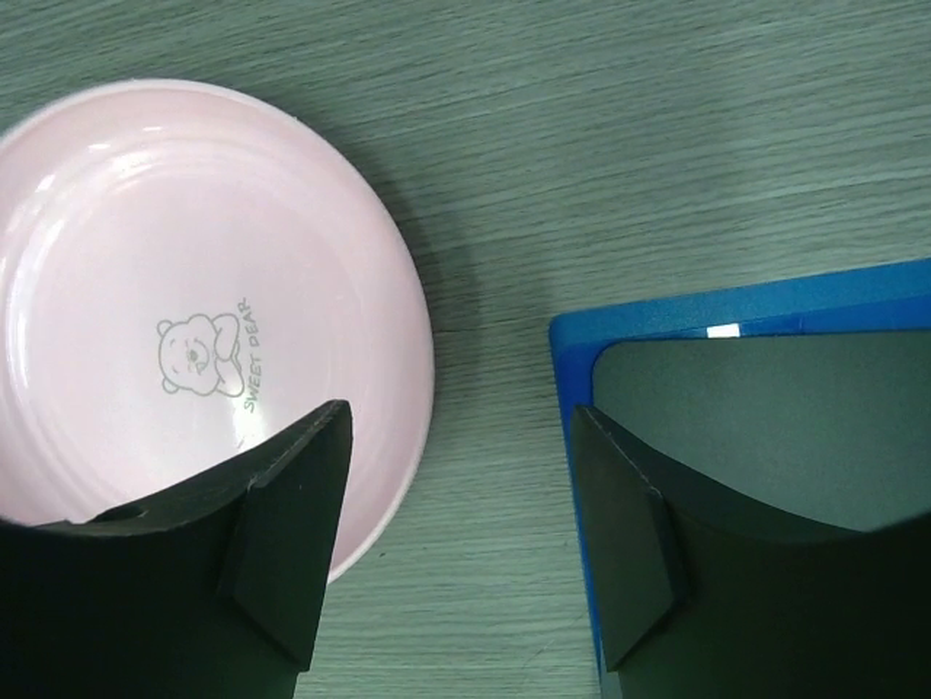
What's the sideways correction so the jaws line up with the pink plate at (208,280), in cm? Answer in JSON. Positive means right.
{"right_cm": -9.9}
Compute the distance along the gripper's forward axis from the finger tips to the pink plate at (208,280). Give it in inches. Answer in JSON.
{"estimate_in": 3.2}
